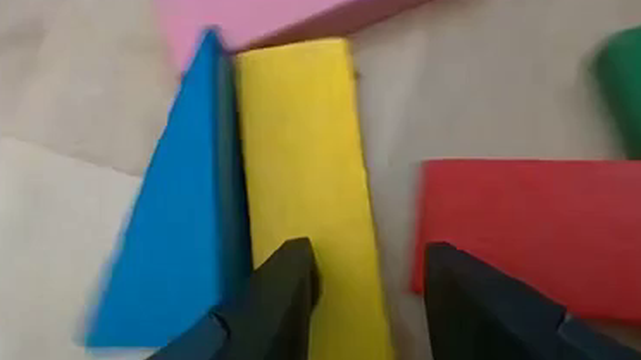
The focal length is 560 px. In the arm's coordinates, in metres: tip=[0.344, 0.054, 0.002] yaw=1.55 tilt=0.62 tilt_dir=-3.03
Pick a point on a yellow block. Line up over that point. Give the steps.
Yellow block: pixel (305, 211)
Spot straight below the gripper: (360, 276)
Offset right in the picture ~ -0.010 m
Offset up in the picture ~ 0.012 m
Picture right, in the arm's axes = (cos(yaw), sin(yaw)) = (cos(1.55), sin(1.55)) = (0.021, 1.000)
Picture up, in the arm's axes = (-sin(yaw), cos(yaw)) = (-1.000, 0.021)
Move = offset right * picture right + offset up * picture up = -0.010 * (0.021, 1.000) + 0.012 * (-1.000, 0.021) = (-0.012, -0.010) m
New position = tip + move = (0.344, 0.054) + (-0.012, -0.010) = (0.332, 0.044) m
Length of the move = sqrt((-0.012)**2 + (-0.010)**2) = 0.016 m
Lined up before the move (within 0.02 m)? 0.016 < 0.02, so yes
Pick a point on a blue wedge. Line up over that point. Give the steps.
Blue wedge: pixel (176, 228)
Spot straight below the gripper: (360, 276)
Offset right in the picture ~ -0.032 m
Offset up in the picture ~ 0.006 m
Picture right, in the arm's axes = (cos(yaw), sin(yaw)) = (cos(1.55), sin(1.55)) = (0.021, 1.000)
Picture up, in the arm's axes = (-sin(yaw), cos(yaw)) = (-1.000, 0.021)
Move = offset right * picture right + offset up * picture up = -0.032 * (0.021, 1.000) + 0.006 * (-1.000, 0.021) = (-0.007, -0.032) m
New position = tip + move = (0.344, 0.054) + (-0.007, -0.032) = (0.337, 0.022) m
Length of the move = sqrt((-0.007)**2 + (-0.032)**2) = 0.033 m
Lined up before the move (within 0.02 m)? 0.033 >= 0.02, so no
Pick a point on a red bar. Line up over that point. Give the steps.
Red bar: pixel (607, 243)
Spot straight below the gripper: (360, 276)
Offset right in the picture ~ 0.044 m
Offset up in the picture ~ 0.004 m
Picture right, in the arm's axes = (cos(yaw), sin(yaw)) = (cos(1.55), sin(1.55)) = (0.021, 1.000)
Picture up, in the arm's axes = (-sin(yaw), cos(yaw)) = (-1.000, 0.021)
Move = offset right * picture right + offset up * picture up = 0.044 * (0.021, 1.000) + 0.004 * (-1.000, 0.021) = (-0.003, 0.044) m
New position = tip + move = (0.344, 0.054) + (-0.003, 0.044) = (0.341, 0.098) m
Length of the move = sqrt((-0.003)**2 + 0.044**2) = 0.044 m
Lined up before the move (within 0.02 m)? 0.044 >= 0.02, so no
